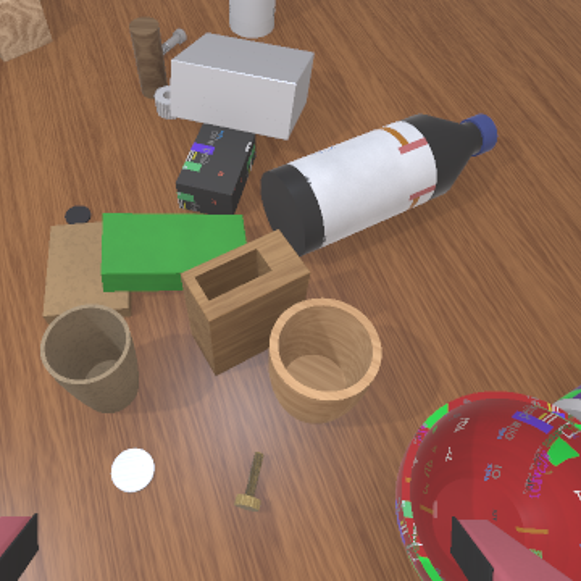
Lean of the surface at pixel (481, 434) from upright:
30 deg
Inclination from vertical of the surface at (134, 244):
82 deg
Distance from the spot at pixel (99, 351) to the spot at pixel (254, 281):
4.5 in
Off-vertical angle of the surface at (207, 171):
90 deg
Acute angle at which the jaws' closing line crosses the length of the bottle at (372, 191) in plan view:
28 deg
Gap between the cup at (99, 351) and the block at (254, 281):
1.5 in
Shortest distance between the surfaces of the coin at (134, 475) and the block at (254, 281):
2.5 in
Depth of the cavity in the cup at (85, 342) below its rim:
2.4 in
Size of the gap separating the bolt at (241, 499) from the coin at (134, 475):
2.0 in
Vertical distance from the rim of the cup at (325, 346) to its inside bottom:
2.2 in
